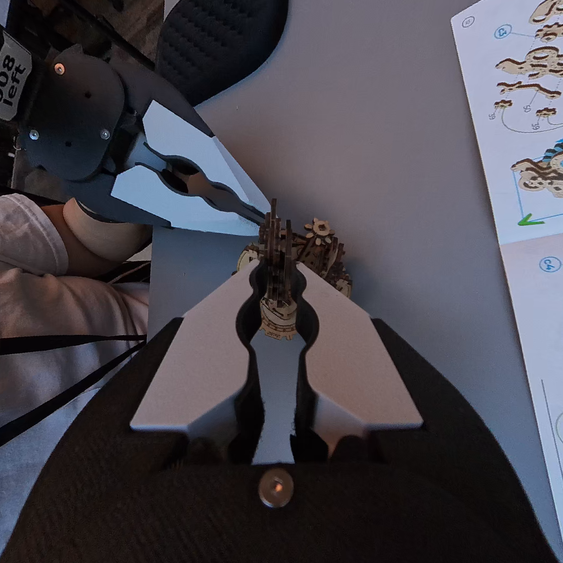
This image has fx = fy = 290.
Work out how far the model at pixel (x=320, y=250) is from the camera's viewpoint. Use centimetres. about 16.4 cm
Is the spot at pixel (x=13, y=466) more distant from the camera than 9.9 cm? yes
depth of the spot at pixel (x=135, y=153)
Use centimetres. about 19.5 cm
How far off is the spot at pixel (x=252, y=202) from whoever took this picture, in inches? about 7.2 in
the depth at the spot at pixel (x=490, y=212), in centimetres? about 16.7 cm
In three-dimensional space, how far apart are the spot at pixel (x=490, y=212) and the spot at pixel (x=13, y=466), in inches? about 16.0 in
